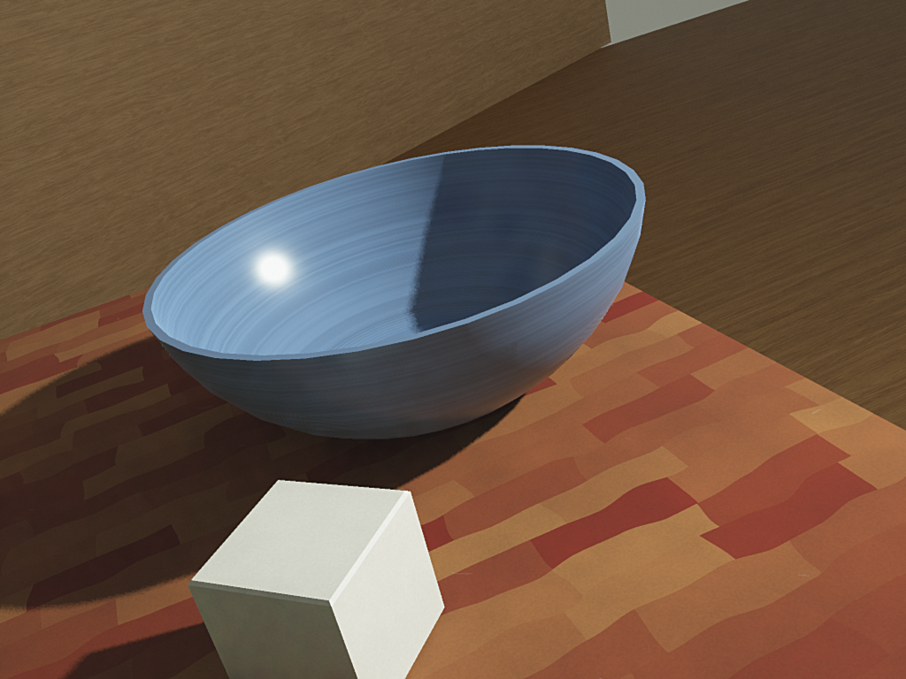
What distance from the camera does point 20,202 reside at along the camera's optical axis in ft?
9.707

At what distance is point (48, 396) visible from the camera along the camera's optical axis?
0.435 metres

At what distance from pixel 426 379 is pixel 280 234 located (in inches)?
6.42

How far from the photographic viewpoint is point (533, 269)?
399 mm

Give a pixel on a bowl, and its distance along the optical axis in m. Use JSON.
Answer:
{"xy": [403, 283], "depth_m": 0.422}

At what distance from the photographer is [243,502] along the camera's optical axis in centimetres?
32.3

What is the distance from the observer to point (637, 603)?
0.242 meters

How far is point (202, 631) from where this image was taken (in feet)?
0.884

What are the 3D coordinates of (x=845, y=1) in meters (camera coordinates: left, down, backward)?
(-2.006, -1.730, -4.889)

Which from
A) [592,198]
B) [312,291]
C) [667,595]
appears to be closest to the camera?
[667,595]

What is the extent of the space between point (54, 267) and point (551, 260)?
2990 mm

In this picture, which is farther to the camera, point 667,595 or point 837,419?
point 837,419

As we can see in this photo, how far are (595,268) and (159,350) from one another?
0.249 metres

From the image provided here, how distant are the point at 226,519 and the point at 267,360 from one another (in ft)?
0.235

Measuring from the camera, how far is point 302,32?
3.672m

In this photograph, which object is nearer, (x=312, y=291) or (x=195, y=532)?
(x=195, y=532)

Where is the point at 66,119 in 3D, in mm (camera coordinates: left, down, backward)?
(1223, -696, -3030)

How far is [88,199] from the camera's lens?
3.123 meters
